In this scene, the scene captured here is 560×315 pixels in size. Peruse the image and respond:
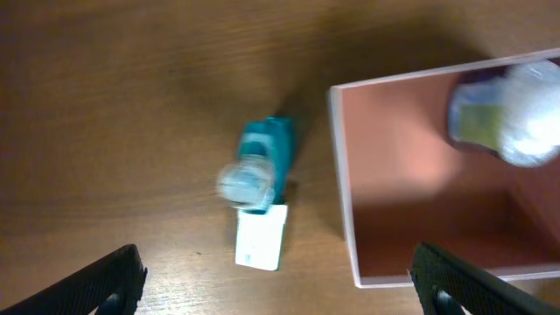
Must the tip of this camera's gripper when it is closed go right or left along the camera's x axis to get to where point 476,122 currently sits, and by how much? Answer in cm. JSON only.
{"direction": "right", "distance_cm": 17.6}

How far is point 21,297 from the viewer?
17.28 inches

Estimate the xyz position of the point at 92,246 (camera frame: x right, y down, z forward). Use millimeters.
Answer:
(-274, 127, 407)

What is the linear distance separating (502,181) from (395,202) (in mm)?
121

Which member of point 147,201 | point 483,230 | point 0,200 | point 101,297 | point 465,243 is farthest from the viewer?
point 0,200

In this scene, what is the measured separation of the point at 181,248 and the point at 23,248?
25.2 cm

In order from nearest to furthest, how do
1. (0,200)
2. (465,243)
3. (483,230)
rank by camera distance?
(465,243) → (483,230) → (0,200)

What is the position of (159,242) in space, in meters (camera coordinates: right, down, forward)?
(-0.169, 0.118, 0.393)

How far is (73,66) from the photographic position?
36.1cm

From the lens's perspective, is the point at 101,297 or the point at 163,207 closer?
the point at 101,297

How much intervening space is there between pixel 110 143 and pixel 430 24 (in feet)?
1.361

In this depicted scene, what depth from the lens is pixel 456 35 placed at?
0.305 meters

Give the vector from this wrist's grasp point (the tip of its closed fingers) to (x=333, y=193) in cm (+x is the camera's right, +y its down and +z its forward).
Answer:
(6.6, 1.0, 25.7)

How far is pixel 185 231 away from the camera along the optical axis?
15.18 inches

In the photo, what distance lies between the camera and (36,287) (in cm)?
43.3

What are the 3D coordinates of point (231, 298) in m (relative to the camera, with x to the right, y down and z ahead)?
(-0.070, 0.197, 0.397)

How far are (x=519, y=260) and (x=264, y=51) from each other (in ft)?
1.111

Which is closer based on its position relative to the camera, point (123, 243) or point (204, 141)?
point (204, 141)

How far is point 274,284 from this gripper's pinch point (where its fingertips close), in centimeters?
32.2

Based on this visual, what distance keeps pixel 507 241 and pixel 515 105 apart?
0.178 meters

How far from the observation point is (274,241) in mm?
347

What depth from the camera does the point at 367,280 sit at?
0.258 meters

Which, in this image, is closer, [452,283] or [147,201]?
[452,283]

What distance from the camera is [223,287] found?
0.395 m

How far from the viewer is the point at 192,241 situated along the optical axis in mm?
387

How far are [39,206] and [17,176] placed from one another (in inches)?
2.05

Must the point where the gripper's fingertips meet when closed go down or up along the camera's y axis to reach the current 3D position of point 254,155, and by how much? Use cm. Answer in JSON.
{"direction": "up", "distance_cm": 3.6}
